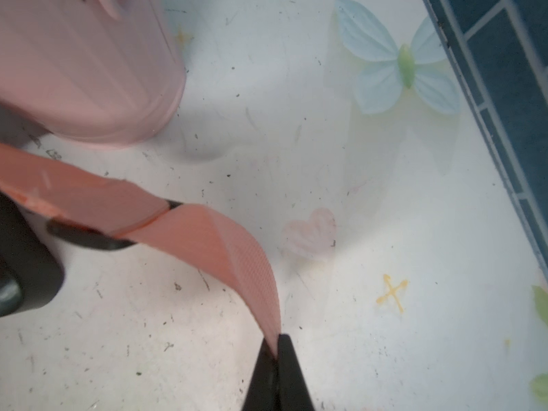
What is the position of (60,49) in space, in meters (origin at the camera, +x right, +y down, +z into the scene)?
(-0.068, -0.046, 0.074)

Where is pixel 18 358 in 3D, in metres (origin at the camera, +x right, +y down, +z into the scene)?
(-0.140, 0.078, 0.122)

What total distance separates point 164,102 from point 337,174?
117 millimetres

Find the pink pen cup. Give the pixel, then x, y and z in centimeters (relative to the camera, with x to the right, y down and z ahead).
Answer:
(63, 71), at (-7.3, -4.3, 8.1)

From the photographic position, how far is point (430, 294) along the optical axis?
16.5 cm

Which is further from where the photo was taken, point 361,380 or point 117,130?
point 361,380

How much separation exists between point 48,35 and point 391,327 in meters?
0.213

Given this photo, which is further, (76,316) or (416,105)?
(416,105)

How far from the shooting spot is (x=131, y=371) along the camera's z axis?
130 mm

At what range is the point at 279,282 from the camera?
5.80 inches

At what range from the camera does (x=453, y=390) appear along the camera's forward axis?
160mm

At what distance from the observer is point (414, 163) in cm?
17.5

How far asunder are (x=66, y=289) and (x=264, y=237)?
0.117m

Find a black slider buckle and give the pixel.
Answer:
(89, 238)

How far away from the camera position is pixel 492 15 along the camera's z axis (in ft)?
0.708

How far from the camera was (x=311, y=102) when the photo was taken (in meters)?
0.166

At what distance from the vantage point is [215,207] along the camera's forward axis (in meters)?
0.146

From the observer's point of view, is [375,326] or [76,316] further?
[375,326]

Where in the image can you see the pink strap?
(217,241)

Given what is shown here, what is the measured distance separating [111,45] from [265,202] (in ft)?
0.331
